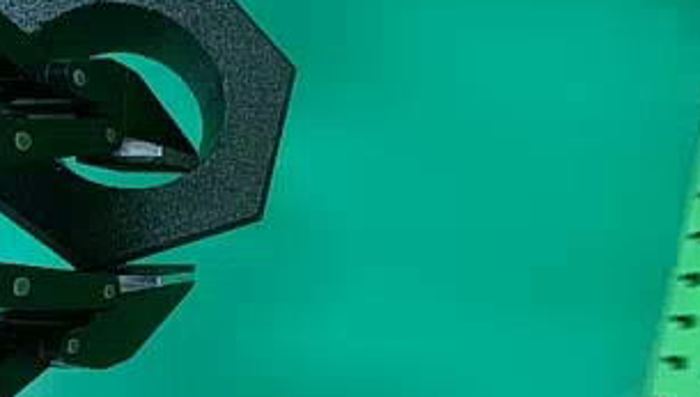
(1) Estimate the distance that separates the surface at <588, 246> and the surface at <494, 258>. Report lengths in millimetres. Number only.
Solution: 114
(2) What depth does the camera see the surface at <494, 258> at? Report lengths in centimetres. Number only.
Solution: 52.4
